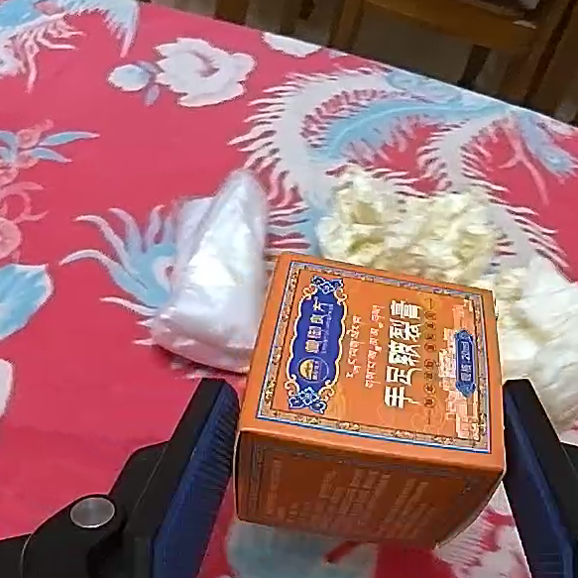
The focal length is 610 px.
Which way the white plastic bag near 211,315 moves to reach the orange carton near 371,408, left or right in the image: right.
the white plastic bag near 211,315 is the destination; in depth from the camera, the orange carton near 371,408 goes farther
